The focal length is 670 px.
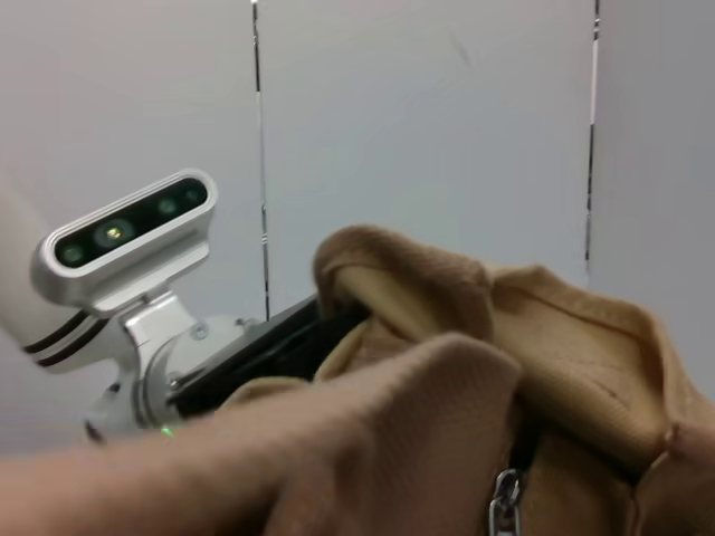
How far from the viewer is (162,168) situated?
0.73 meters

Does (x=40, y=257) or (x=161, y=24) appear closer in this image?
(x=40, y=257)

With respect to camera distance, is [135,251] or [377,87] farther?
[377,87]

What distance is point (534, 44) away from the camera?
78.0 centimetres

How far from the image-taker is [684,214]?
70.3cm

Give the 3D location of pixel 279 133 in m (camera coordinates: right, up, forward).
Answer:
(-0.094, 0.150, 0.745)

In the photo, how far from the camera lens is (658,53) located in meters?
0.71

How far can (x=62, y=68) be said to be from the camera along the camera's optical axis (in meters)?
0.69

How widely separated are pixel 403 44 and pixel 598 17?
0.755ft

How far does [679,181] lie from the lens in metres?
0.71

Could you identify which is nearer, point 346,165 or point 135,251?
point 135,251

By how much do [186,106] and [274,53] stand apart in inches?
4.34

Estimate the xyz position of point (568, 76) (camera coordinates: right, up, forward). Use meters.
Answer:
(0.236, 0.226, 0.794)

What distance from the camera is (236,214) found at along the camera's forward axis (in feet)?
2.47

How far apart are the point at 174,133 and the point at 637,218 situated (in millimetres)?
520

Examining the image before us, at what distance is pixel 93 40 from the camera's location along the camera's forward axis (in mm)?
694

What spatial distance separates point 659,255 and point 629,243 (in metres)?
0.05

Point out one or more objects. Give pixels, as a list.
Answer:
- bag (536, 336)
